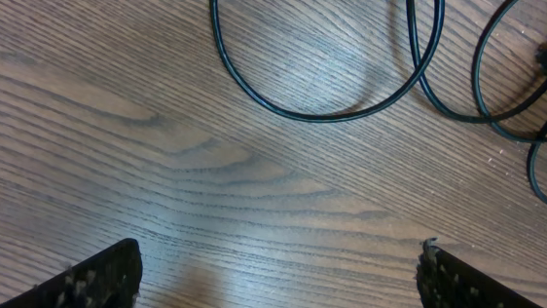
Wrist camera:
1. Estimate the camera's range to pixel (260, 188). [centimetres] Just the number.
22.8
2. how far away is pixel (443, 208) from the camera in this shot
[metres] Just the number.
0.243
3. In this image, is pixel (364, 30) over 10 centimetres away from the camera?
yes
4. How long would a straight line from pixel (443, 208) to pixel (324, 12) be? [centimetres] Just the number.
17.3
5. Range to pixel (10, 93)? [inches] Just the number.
7.9
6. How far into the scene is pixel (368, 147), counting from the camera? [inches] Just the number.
8.9
